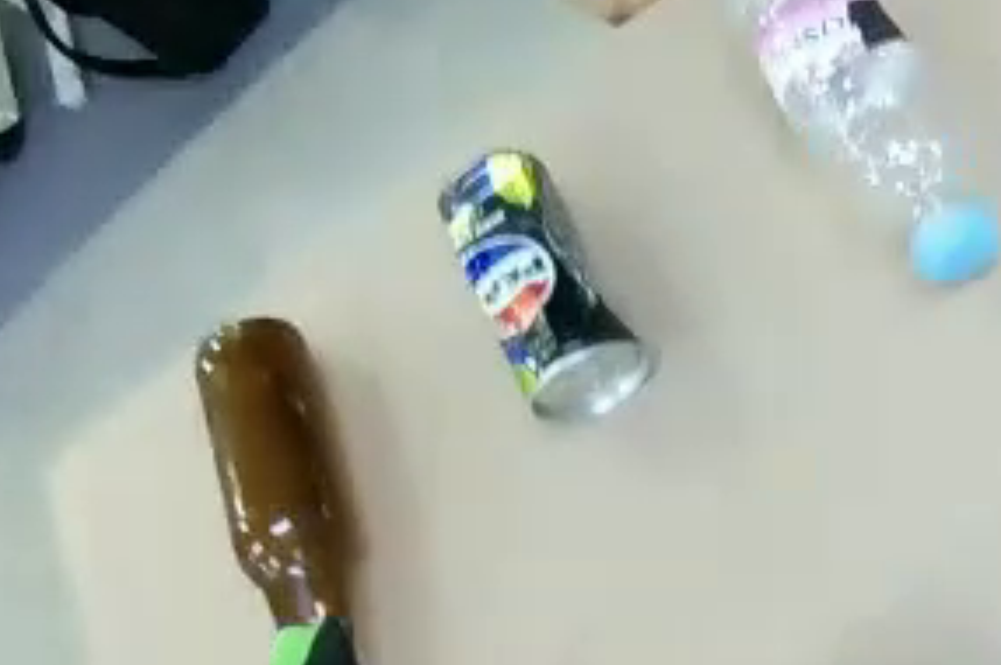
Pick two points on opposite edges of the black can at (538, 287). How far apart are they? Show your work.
Physical size: about 10.3 cm
Endpoints: (470, 166), (609, 412)
Size in the image = sqrt((609 - 470)^2 + (412 - 166)^2) = 283 px
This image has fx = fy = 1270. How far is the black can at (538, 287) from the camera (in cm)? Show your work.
Depth = focal length * physical size / size in the image = 1270 * 10.3 / 283 = 46.2 cm
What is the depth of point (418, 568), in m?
0.460
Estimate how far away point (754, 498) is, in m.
0.428
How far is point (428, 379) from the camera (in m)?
0.484
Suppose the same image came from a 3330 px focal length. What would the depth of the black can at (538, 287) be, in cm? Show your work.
Depth = focal length * physical size / size in the image = 3330 * 10.3 / 283 = 121.2 cm
